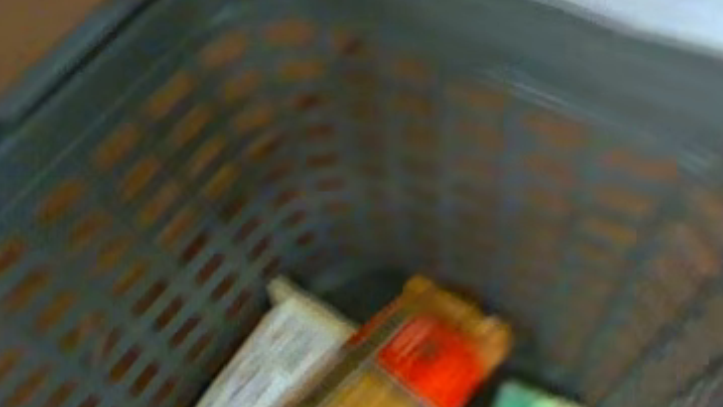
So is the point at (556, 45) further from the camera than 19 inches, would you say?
No.

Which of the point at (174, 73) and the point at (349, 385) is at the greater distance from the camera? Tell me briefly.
The point at (349, 385), I'd say.

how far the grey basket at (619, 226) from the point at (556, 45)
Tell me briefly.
roughly 3.5 inches

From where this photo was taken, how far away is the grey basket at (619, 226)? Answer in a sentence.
It's roughly 11.1 inches from the lens.

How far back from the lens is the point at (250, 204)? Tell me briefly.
Somewhere near 15.5 inches.

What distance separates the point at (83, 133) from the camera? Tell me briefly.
Maybe 11.2 inches.

